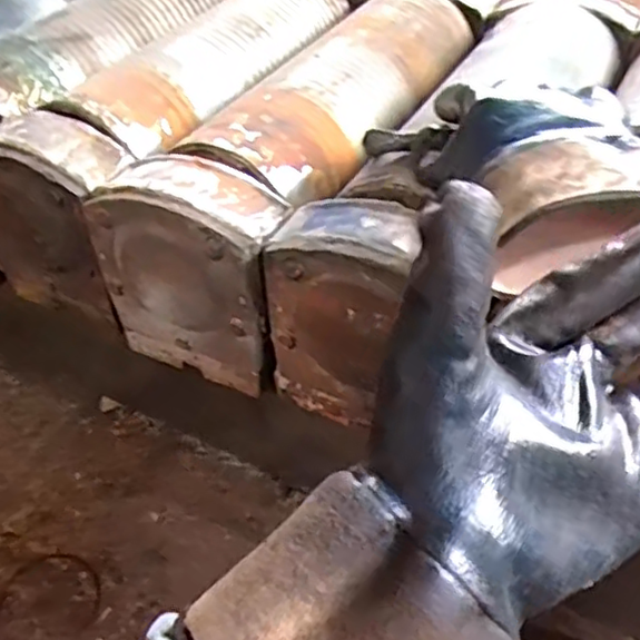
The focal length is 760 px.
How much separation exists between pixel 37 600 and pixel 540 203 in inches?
27.59

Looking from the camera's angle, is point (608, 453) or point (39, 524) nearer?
point (608, 453)

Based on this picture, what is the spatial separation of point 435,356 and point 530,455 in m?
0.053

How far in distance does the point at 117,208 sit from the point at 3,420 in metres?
0.536

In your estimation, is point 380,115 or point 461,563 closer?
point 461,563

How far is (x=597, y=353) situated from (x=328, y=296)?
0.858 feet

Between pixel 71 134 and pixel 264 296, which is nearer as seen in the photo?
pixel 264 296

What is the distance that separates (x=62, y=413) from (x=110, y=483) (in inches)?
5.35

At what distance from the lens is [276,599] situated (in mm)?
257

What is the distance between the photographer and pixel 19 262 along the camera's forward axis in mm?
707

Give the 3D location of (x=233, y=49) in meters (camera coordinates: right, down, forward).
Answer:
(-0.095, -0.294, 0.821)

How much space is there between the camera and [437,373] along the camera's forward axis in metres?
0.275

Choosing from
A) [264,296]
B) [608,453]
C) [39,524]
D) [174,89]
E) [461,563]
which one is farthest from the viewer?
[39,524]

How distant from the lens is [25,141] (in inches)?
24.95

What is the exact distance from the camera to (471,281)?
0.266 metres

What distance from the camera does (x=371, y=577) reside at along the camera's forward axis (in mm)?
268

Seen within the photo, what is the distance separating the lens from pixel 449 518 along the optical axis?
0.876 ft

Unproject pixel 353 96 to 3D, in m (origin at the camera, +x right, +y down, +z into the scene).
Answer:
(0.032, -0.213, 0.721)

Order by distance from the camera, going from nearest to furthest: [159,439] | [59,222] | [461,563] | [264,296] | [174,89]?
[461,563], [264,296], [59,222], [174,89], [159,439]

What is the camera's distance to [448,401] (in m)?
0.277

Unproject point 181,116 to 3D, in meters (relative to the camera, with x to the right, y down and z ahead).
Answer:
(-0.134, -0.198, 0.731)

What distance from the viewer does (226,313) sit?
0.595 metres

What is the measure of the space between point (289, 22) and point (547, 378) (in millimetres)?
698
